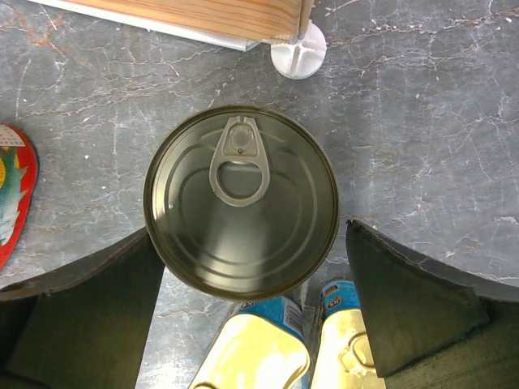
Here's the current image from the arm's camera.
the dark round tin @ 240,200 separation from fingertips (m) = 0.04
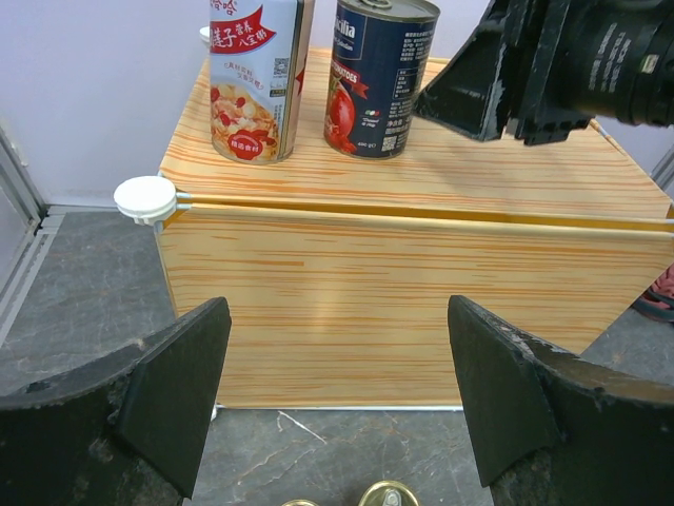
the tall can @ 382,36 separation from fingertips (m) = 0.21
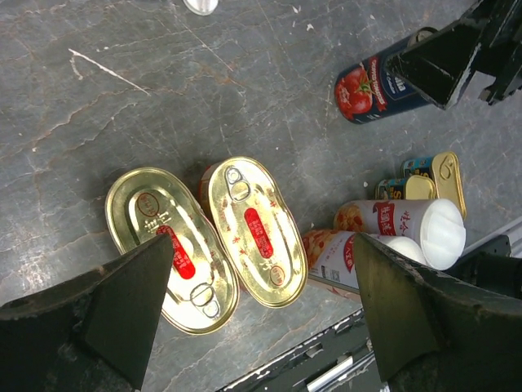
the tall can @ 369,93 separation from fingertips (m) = 0.26
